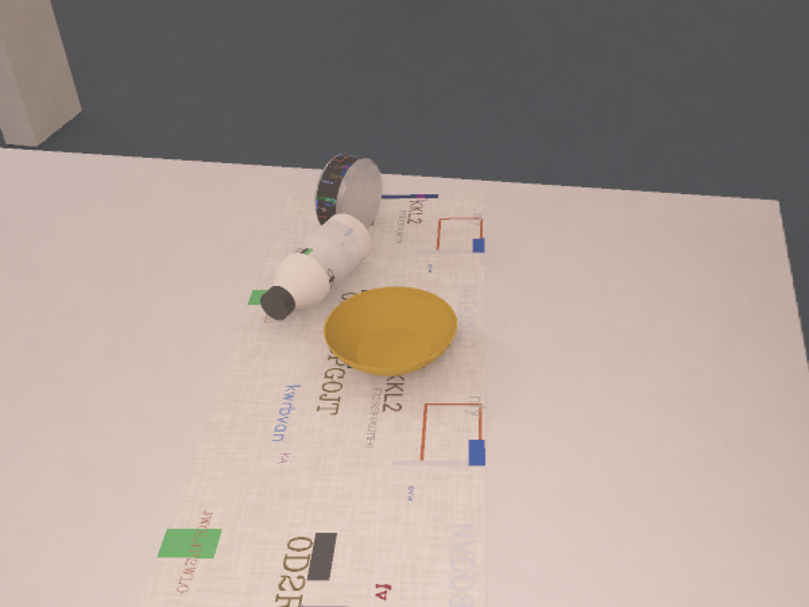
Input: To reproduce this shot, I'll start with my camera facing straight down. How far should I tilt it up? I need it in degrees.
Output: 54
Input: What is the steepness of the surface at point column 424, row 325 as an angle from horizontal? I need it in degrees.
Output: 41
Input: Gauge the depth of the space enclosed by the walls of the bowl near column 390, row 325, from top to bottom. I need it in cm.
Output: 3
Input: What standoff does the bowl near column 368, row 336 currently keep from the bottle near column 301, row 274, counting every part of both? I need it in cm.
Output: 3
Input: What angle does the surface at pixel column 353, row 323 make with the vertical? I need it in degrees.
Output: 44
